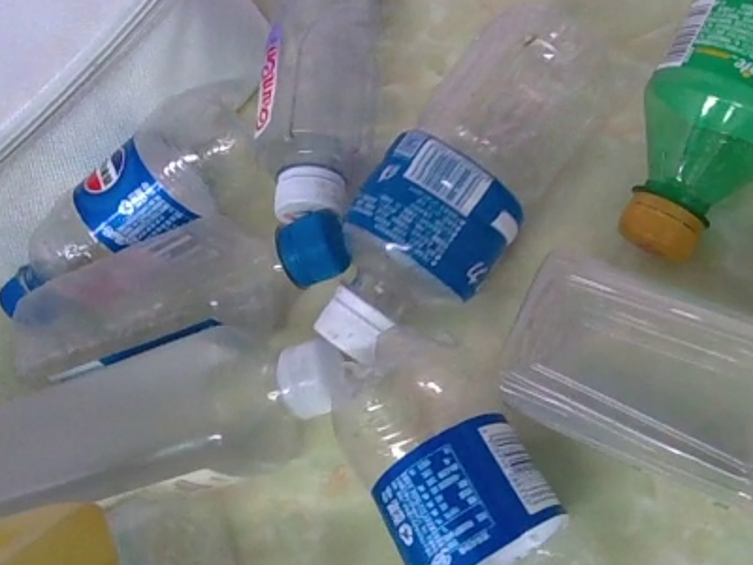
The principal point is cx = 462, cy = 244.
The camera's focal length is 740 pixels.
How is the green bottle positioned relative to the gripper's fingertips? Answer with x, y, z in mm, where the camera axes are x right, y down, z forward. (97, -94, 167)
